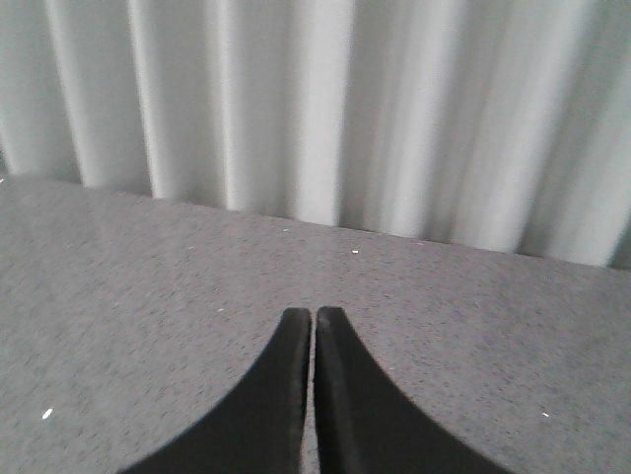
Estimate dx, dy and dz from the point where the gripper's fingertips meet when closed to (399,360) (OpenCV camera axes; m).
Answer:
(0.090, 0.114, 0.392)

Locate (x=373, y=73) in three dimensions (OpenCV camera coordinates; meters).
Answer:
(0.075, -0.188, 0.618)

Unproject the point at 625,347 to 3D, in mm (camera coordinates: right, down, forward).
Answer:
(342, 136, 540)

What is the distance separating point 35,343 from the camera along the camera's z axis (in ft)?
1.72

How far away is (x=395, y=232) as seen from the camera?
716mm

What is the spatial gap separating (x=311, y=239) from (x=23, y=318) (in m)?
0.36

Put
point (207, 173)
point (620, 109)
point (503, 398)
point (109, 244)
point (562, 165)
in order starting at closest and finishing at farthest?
point (503, 398)
point (620, 109)
point (562, 165)
point (109, 244)
point (207, 173)

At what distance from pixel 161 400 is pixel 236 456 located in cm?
45.1

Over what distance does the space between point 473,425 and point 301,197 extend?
0.40 m

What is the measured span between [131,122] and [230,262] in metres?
0.29

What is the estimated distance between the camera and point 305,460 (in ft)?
1.39

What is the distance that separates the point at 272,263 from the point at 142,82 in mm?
308

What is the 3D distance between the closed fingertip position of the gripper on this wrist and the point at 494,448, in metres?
0.39

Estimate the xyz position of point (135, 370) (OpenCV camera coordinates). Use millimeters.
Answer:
(-179, 149, 498)

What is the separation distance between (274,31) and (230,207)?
272 millimetres

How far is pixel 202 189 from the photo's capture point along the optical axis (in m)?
0.80

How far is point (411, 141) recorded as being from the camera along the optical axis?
0.64 m

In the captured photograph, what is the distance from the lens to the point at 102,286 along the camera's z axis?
60.2cm

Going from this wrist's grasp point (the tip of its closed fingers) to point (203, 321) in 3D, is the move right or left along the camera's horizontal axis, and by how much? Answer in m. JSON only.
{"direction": "left", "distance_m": 0.124}

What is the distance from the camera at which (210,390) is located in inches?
18.91

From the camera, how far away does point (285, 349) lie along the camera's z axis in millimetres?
94

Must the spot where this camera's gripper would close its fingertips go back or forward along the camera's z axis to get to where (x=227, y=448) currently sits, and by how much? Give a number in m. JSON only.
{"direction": "back", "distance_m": 0.057}

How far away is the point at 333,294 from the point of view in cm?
59.9

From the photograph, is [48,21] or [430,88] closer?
[430,88]

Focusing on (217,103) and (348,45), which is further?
(217,103)

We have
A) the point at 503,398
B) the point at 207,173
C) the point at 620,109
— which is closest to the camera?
the point at 503,398

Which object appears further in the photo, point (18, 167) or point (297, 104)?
point (18, 167)
